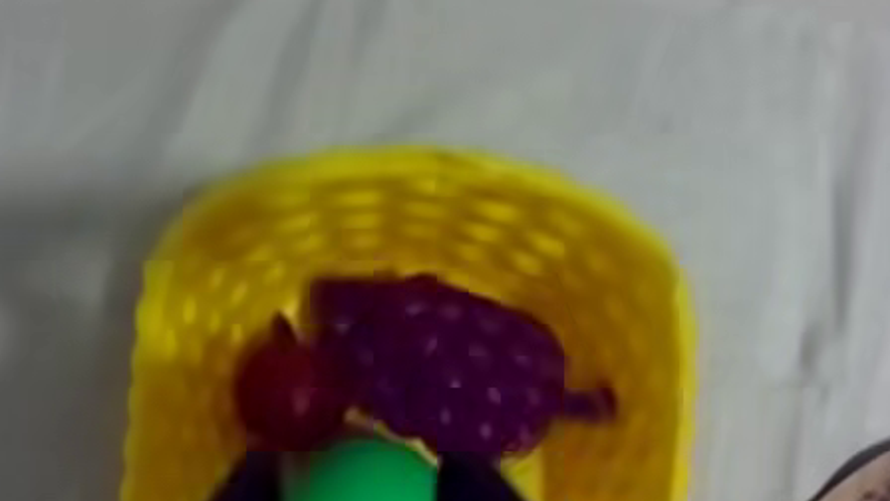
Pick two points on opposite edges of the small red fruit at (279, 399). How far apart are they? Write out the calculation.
Real size ≈ 4.4 cm
Opposite edges: (247, 428), (320, 364)
Apparent size = √((320 − 247)² + (428 − 364)²) = 97 px
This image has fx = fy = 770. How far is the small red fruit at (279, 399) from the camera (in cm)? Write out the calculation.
Depth = focal length × real size / apparent size = 770 × 4.4 / 97 = 34.9 cm
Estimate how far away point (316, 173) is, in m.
0.281
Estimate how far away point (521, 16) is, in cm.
40.5
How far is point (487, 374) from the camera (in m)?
0.311
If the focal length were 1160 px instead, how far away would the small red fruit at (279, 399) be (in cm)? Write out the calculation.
Depth = focal length × real size / apparent size = 1160 × 4.4 / 97 = 52.6 cm
